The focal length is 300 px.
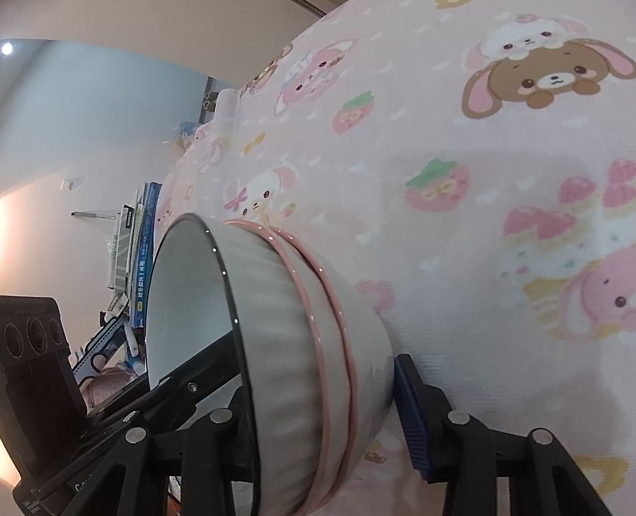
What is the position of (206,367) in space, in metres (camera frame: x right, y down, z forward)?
(-0.051, 0.048, 0.119)

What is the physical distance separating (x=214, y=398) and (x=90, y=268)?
2.374m

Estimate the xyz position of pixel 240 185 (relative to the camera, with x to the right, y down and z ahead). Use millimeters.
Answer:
(-72, -68, 263)

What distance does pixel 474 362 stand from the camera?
0.324 feet

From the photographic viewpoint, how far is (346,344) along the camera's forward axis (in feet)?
0.267

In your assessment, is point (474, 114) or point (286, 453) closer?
point (286, 453)

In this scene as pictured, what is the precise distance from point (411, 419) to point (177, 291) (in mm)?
111

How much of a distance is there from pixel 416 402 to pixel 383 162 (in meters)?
0.116

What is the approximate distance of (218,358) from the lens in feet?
0.404

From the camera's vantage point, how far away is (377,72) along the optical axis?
6.22 inches

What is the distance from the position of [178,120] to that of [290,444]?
3300 millimetres

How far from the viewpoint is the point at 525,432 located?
76mm

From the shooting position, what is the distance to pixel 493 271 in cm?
9.9

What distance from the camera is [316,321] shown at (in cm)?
7.5

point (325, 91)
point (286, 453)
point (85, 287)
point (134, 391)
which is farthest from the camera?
point (85, 287)

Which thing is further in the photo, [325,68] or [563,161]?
[325,68]

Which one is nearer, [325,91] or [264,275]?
[264,275]

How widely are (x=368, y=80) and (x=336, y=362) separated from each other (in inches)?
6.66

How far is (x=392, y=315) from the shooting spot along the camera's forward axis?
131 mm

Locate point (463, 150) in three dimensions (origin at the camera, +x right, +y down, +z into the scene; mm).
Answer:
(63, -49, 114)

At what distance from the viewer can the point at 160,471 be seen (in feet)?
0.193

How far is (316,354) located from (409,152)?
0.110 meters

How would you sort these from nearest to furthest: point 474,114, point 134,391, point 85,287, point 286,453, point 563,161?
1. point 286,453
2. point 563,161
3. point 474,114
4. point 134,391
5. point 85,287
